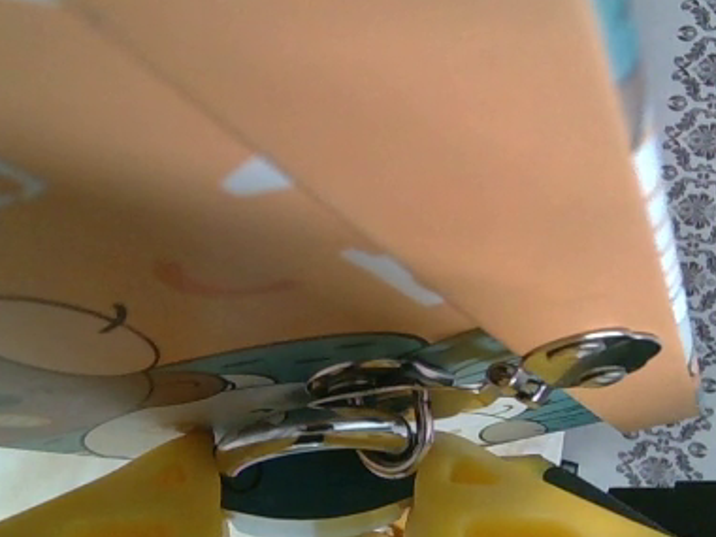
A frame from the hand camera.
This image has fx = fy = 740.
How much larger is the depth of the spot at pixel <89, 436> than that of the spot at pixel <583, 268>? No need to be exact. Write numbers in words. Forty-four millimetres
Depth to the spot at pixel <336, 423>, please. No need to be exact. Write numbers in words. Eighty-six millimetres
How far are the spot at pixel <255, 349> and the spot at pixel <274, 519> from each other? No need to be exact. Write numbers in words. Twenty-nine millimetres
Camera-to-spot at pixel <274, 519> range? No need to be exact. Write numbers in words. Ninety-five millimetres
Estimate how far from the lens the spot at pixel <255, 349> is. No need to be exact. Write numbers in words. Seventy-seven millimetres
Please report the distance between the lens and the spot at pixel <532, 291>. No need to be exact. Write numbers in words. Sixty-six millimetres
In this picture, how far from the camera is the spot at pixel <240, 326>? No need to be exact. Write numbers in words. Seventy-two millimetres
